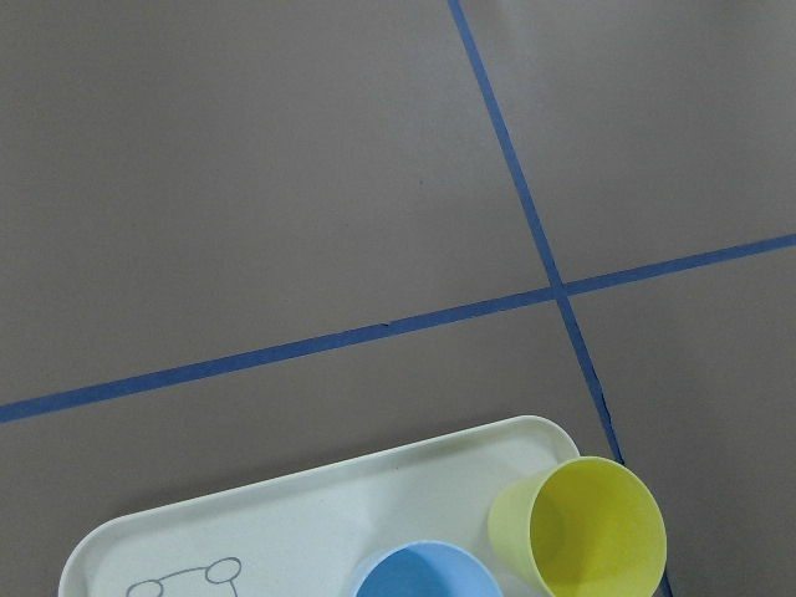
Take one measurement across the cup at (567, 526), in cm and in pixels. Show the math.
Real size ≈ 9.7 cm
Endpoints: (488, 526), (663, 526)
Size in the image = 663 - 488 = 175 px
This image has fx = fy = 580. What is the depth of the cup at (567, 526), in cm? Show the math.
Distance = focal length * real size / size in the image = 580 * 9.7 / 175 = 32.1 cm
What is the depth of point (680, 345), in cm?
43.3
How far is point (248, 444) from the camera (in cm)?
34.6
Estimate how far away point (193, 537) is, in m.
0.323
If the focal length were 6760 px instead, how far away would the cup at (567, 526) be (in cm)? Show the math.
Distance = focal length * real size / size in the image = 6760 * 9.7 / 175 = 374.7 cm
